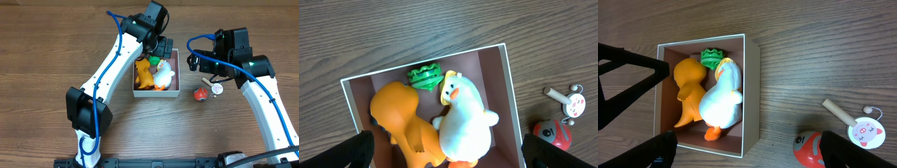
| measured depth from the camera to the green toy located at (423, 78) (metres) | 0.212 |
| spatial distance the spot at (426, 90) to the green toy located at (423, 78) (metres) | 0.055 |
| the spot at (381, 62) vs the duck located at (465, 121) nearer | duck located at (465, 121) |
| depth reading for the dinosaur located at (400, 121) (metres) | 0.201 |
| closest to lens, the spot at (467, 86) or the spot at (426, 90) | spot at (467, 86) |
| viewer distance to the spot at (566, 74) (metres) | 0.306 |
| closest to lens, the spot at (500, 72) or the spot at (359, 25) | spot at (500, 72) |
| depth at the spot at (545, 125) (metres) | 0.270 |
